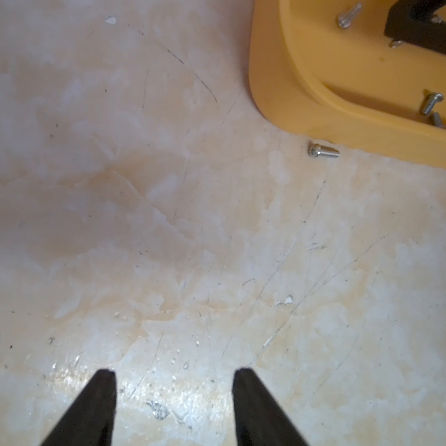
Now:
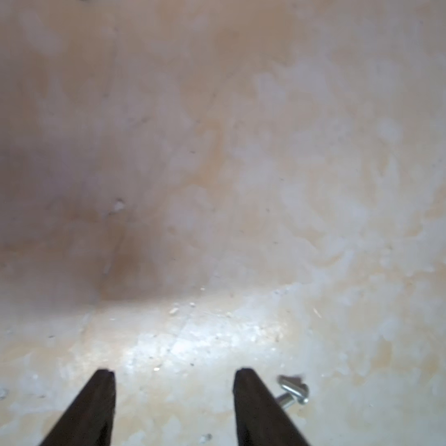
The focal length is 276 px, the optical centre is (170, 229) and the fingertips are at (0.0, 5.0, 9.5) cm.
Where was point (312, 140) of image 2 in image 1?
[421, 300]
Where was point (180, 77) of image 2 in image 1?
[353, 227]
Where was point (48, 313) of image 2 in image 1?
[216, 362]
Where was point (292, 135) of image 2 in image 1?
[409, 292]
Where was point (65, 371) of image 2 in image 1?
[213, 413]
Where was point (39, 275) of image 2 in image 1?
[221, 331]
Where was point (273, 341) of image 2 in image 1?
[358, 439]
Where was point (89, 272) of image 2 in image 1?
[254, 342]
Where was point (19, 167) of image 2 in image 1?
[235, 248]
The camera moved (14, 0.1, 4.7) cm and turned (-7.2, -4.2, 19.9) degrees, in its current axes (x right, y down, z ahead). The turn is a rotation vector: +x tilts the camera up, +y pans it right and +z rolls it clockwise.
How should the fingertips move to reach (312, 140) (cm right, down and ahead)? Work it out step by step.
Match in image 1: (421, 300)
Lens distortion: small
Corrected for the turn = (421, 300) rotated by (7.2, 4.2, -19.9) degrees = (463, 170)
Shift in x = 463 - 312 = 151 px
Pixels from centre = 463 - 170 = 293 px
Depth = (focal length × move right - pixels from centre × move ahead) / shift = (276 × 14 - 293 × 4.7) / 151 = (3864 - 1377.1) / 151 = 2486.9 / 151 = 16.5 cm
Right of the camera ≈ 8.6 cm
Down from the camera ≈ -4.9 cm
From the fingertips = (right, down, depth) - fingertips = (8.6, -4.9, 16.5) - (0.0, 5.0, 9.5) = (8.6, -9.9, 7.0) cm
Is that point where the fingertips would close? no
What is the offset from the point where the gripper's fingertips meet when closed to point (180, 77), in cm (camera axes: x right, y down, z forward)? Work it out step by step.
Match in image 1: (353, 227)
Lens distortion: small
Corrected for the turn = (353, 227) rotated by (7.2, 4.2, -19.9) degrees = (369, 121)
Shift in x = 369 - 180 = 189 px
Pixels from centre = 369 - 170 = 199 px
Depth = (focal length × move right - pixels from centre × move ahead) / shift = (276 × 14 - 199 × 4.7) / 189 = (3864 - 935.3) / 189 = 2928.7 / 189 = 15.5 cm
Right of the camera ≈ 0.6 cm
Down from the camera ≈ -8.1 cm
From the fingertips = (right, down, depth) - fingertips = (0.6, -8.1, 15.5) - (0.0, 5.0, 9.5) = (0.6, -13.1, 6.0) cm
Is that point where the fingertips would close? no
